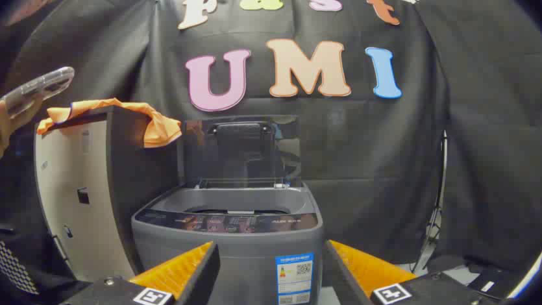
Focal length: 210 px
shallower of the tall dark cabinet at 130,176 and the surface at 182,47	the tall dark cabinet at 130,176
3D dist the tall dark cabinet at 130,176 to the surface at 319,174	65.0 centimetres
range the surface at 217,31 to the surface at 322,30	46.9 centimetres
viewer distance to the surface at 319,174	80.4 centimetres
the surface at 349,143 observed depth	79.6 centimetres
